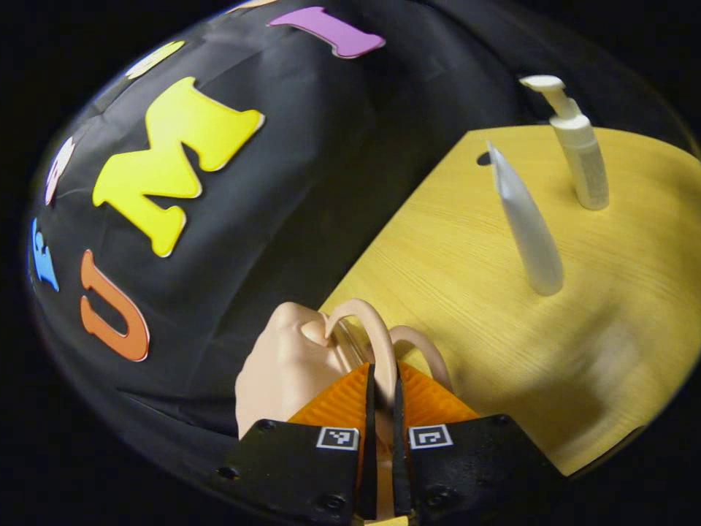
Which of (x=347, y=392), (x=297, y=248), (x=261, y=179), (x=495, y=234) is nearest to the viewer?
(x=347, y=392)

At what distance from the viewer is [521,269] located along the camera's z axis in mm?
202

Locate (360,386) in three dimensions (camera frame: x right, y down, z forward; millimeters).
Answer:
(3, 73, 106)

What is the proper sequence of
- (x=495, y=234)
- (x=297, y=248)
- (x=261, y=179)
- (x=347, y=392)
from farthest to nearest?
1. (x=297, y=248)
2. (x=261, y=179)
3. (x=495, y=234)
4. (x=347, y=392)

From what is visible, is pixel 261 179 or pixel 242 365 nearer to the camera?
pixel 261 179

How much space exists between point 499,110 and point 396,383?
2.394ft

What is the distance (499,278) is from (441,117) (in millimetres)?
414

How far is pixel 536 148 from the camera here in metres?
0.26

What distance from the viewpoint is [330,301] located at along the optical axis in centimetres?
42.8

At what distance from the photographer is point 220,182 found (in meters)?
0.31

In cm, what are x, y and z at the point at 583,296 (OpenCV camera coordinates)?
(21.3, 3.5, 12.9)

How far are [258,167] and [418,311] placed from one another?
1.114 ft

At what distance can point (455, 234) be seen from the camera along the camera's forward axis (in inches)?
12.14

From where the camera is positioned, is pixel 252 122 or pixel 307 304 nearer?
pixel 252 122

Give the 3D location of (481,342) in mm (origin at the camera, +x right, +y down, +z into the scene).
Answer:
(128, 91, 191)

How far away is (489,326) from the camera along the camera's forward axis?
0.20m

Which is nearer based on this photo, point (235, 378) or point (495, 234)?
point (495, 234)

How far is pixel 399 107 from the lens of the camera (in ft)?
1.14

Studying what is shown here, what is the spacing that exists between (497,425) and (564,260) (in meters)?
0.21

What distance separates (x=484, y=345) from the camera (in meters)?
0.19

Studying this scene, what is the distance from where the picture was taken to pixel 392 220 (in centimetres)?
43.3

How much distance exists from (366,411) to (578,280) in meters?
0.23

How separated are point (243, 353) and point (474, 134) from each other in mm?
763
